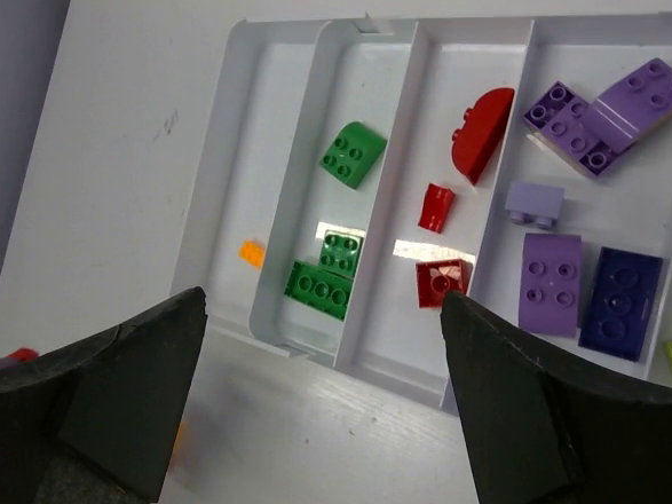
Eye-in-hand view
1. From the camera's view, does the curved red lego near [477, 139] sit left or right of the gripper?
right
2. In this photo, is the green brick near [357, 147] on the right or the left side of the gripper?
right
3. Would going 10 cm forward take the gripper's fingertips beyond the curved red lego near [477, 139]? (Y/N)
N
